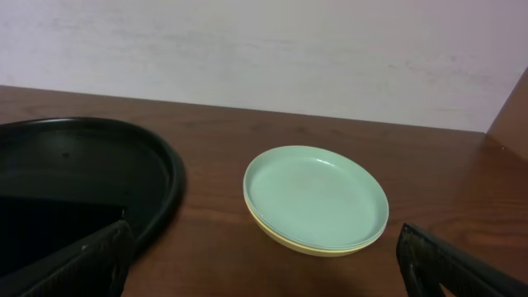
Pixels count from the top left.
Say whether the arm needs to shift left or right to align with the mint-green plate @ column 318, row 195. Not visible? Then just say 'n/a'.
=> Right
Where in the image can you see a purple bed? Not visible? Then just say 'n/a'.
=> n/a
